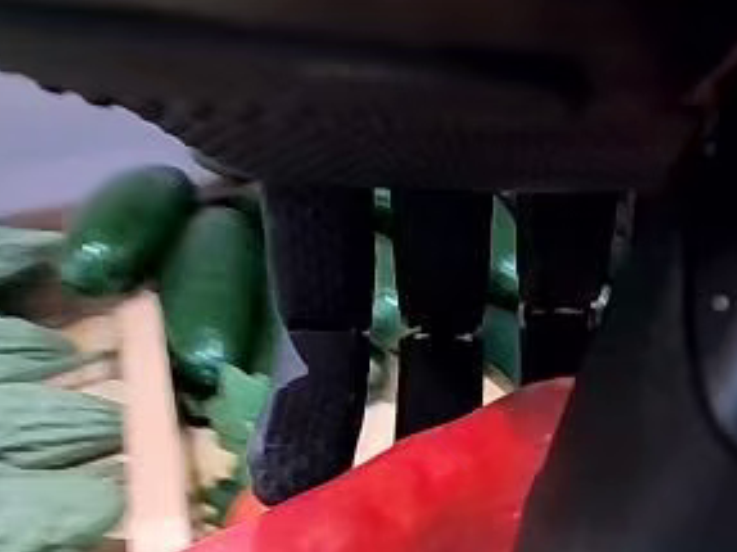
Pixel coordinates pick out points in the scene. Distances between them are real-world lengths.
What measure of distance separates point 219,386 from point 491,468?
0.24 metres

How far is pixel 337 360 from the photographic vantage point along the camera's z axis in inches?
5.62

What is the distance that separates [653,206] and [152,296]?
361 millimetres

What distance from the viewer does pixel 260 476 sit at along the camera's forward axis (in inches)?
5.50

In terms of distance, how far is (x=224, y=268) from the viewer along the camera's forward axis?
0.40m

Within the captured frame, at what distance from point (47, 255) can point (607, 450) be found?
0.45 m

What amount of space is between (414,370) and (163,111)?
91 millimetres

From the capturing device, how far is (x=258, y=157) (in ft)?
0.28

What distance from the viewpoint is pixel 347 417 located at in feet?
0.46

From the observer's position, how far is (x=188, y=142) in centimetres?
8.3

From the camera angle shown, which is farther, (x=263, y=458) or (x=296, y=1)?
(x=263, y=458)

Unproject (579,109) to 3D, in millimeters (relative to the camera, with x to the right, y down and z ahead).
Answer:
(17, -13, 62)

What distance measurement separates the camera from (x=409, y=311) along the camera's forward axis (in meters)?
0.16

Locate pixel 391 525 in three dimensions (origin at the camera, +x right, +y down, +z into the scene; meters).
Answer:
(0.003, 0.034, 0.106)

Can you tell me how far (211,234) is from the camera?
0.42m

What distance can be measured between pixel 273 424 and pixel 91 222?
29.2cm

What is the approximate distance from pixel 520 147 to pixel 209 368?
282 millimetres

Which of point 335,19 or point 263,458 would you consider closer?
point 335,19

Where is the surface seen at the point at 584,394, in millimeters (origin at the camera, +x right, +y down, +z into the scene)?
(19, 10, 68)

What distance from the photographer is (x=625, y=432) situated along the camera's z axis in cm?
6.1

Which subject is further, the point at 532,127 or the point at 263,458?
the point at 263,458
